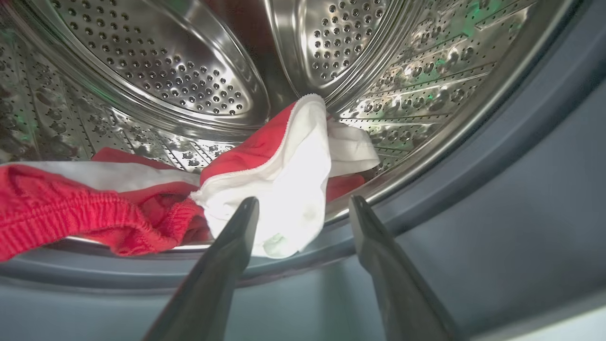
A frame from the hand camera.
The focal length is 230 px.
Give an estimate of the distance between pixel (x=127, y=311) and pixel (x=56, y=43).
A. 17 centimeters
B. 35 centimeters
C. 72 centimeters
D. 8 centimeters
B.

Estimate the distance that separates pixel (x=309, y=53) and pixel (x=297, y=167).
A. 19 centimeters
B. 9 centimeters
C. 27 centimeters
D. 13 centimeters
C.

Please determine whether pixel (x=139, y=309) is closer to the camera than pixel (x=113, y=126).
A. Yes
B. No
A.

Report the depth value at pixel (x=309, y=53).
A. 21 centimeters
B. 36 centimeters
B.

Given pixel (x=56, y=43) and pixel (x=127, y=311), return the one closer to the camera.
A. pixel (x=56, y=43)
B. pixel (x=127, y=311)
B.

